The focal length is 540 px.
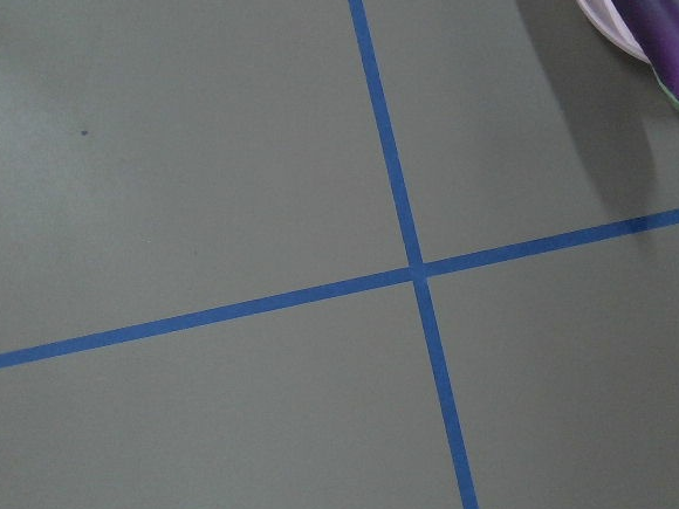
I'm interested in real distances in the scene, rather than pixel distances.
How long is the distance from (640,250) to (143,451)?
371 mm

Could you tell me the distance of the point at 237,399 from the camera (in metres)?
0.38

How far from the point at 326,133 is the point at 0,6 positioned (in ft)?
0.90

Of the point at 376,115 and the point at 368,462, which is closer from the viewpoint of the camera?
the point at 368,462

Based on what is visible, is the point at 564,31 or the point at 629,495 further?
the point at 564,31

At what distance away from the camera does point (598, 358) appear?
36.9cm

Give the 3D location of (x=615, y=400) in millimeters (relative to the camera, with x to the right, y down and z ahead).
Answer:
(185, 98, 365)

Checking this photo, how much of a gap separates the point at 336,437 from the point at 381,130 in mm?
218

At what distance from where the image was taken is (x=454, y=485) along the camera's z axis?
36.4cm

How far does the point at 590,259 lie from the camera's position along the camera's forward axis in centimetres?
37.6

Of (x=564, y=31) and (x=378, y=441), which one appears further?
(x=564, y=31)

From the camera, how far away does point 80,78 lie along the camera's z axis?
0.41m

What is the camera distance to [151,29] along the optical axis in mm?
409

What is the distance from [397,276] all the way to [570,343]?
12.5cm

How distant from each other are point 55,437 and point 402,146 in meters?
0.32

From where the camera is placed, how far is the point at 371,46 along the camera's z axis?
0.40 metres

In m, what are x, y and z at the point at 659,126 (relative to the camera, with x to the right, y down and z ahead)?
(0.223, -0.089, 0.383)

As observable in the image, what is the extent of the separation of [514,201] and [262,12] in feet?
0.76

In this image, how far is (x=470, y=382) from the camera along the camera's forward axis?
371mm

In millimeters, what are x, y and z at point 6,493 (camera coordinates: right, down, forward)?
(-237, 170, 378)

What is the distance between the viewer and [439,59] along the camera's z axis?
39.6 cm
